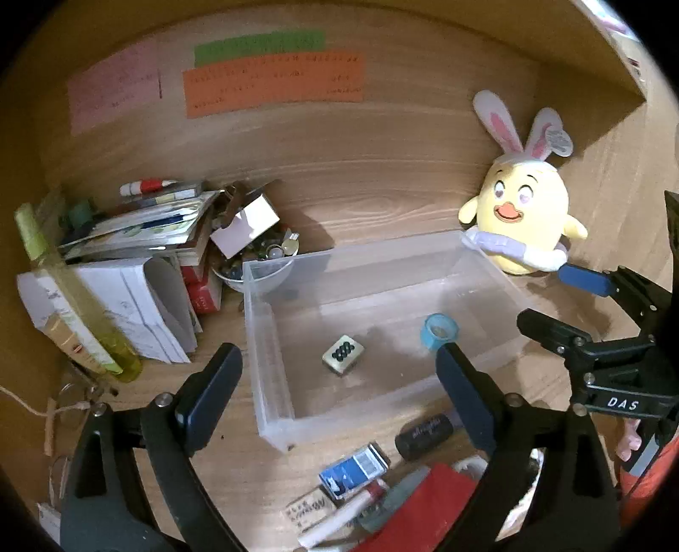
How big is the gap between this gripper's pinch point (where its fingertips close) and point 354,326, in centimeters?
15.6

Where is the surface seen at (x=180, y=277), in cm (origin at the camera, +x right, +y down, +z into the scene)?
(-15.9, 0.3, 22.7)

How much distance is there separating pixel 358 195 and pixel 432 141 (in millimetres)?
135

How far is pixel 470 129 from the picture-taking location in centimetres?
31.2

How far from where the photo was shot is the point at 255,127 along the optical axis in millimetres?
256

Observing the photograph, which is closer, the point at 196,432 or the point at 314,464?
the point at 196,432

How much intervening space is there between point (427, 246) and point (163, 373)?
0.336 m

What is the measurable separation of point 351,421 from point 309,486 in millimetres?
73

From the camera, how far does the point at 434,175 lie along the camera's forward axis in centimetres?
35.6

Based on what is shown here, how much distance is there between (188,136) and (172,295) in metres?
0.182

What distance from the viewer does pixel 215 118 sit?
9.19 inches

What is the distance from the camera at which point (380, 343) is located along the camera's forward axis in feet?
0.879

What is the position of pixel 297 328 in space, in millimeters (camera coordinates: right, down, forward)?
(-46, 59, 280)

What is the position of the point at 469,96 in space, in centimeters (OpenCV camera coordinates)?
(18.8, -25.6, 27.6)

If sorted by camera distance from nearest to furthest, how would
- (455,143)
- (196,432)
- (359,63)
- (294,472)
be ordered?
(196,432)
(294,472)
(359,63)
(455,143)

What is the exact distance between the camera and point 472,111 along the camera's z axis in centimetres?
29.2

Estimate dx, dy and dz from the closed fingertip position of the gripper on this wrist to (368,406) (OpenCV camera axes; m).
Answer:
(0.018, 0.046, 0.015)

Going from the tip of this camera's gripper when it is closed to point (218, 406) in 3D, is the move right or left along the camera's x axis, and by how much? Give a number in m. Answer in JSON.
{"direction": "left", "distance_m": 0.044}

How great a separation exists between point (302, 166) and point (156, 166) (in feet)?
0.619

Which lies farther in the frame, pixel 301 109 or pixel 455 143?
pixel 455 143

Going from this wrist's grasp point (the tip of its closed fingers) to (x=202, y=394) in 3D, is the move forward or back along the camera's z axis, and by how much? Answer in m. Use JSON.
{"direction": "back", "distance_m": 0.060}

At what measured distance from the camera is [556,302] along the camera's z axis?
0.991ft

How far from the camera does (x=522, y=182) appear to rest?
0.271m

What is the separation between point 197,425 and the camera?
6.3 cm

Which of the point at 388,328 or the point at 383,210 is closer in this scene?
the point at 388,328

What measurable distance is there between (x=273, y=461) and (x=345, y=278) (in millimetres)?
201

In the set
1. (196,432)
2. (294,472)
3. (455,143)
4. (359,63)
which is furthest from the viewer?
(455,143)
